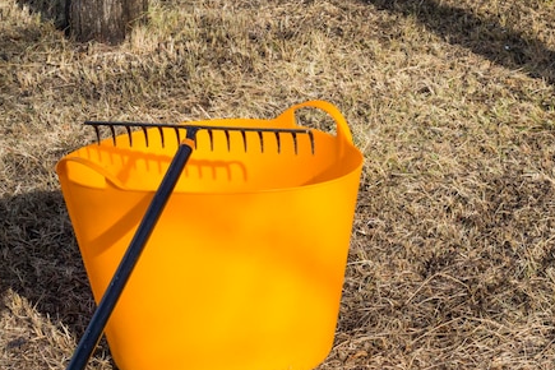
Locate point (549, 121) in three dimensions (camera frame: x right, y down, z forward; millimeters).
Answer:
(1005, -234, 3890)

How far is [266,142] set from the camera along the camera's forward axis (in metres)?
2.94

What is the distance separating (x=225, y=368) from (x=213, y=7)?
267 centimetres

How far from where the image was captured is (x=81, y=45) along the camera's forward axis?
4.62 meters

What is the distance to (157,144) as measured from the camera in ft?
9.45

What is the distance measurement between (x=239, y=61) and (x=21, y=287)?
5.33ft

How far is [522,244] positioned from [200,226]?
130cm

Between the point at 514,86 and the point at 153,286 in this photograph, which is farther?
the point at 514,86

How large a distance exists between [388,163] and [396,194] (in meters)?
0.19

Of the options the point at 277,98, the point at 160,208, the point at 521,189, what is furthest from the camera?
the point at 277,98

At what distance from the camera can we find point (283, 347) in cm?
264

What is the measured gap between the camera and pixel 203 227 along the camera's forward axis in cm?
241

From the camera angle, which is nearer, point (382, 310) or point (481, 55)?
point (382, 310)

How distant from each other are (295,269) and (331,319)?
0.31 metres

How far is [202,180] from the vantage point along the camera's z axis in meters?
2.97

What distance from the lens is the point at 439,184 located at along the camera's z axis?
11.9 feet

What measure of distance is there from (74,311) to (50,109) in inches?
54.5

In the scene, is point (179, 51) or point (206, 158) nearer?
point (206, 158)

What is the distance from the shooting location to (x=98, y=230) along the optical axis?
2.49 m

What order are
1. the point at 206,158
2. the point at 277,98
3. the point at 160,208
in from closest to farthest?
the point at 160,208 → the point at 206,158 → the point at 277,98

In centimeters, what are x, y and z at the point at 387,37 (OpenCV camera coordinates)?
(48, -65, 459)

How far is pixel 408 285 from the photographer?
10.5 feet

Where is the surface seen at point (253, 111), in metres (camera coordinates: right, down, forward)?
(-0.10, -0.29, 4.16)
